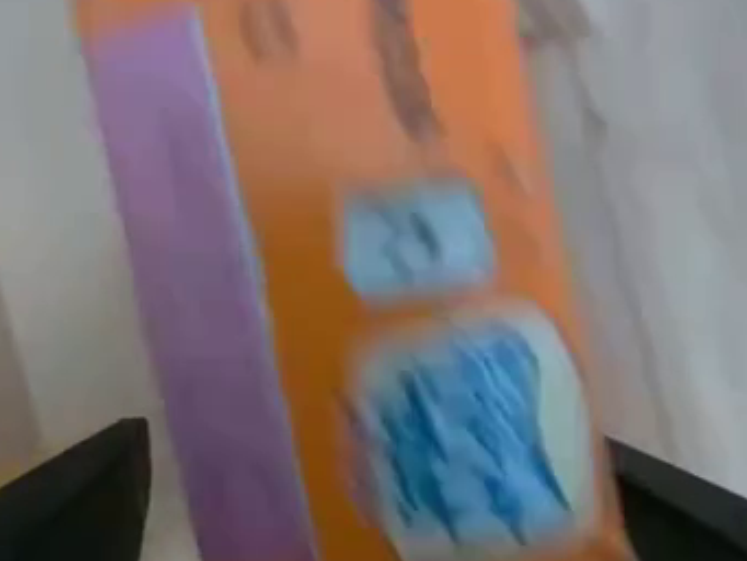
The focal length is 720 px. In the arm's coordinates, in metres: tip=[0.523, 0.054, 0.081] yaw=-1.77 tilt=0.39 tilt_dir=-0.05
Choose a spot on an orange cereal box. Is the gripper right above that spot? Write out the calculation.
Orange cereal box: at (360, 281)
Spot straight below the gripper: (346, 451)
Offset right in the picture ≈ 0.001 m
Offset up in the picture ≈ 0.022 m
Picture right, in the arm's axes = (cos(yaw), sin(yaw)) = (cos(-1.77), sin(-1.77)) = (-0.198, -0.980)
Picture up, in the arm's axes = (-sin(yaw), cos(yaw)) = (0.980, -0.198)
Move = offset right * picture right + offset up * picture up = 0.001 * (-0.198, -0.980) + 0.022 * (0.980, -0.198) = (0.021, -0.005) m
New position = tip + move = (0.523, 0.054) + (0.021, -0.005) = (0.544, 0.049) m
Distance to move = sqrt(0.021^2 + (-0.005)^2) = 0.022 m
Lined up (within 0.02 m)? 0.022 >= 0.02, so no
